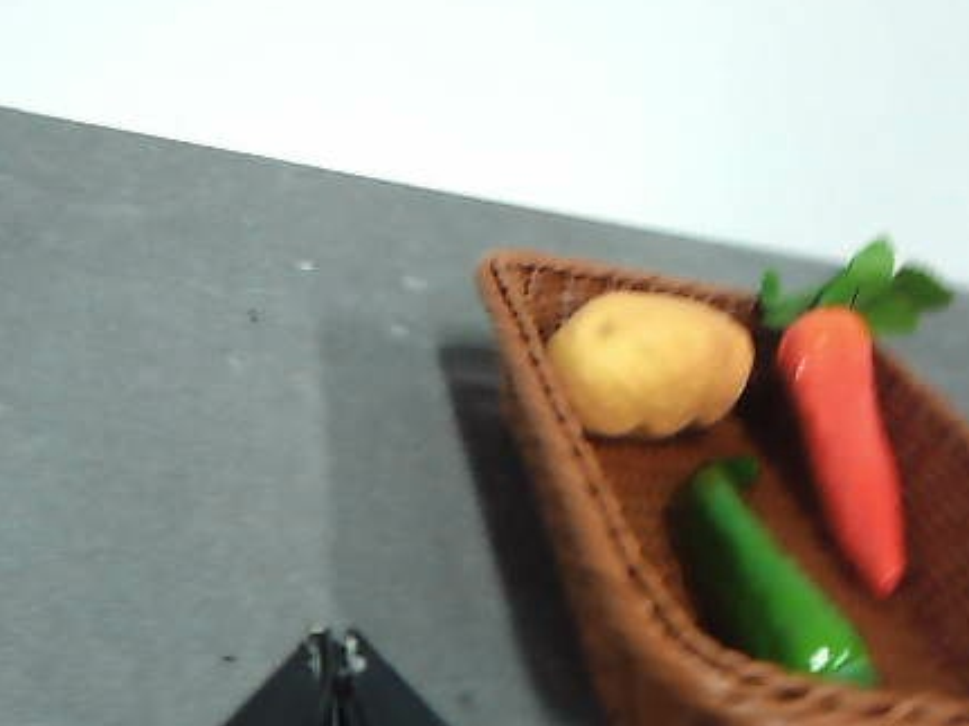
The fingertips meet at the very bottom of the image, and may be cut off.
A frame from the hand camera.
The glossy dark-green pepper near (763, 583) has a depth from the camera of 32 cm.
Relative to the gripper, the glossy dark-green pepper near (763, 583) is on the right.
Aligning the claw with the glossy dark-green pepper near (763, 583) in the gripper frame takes 13 cm right and 8 cm down.
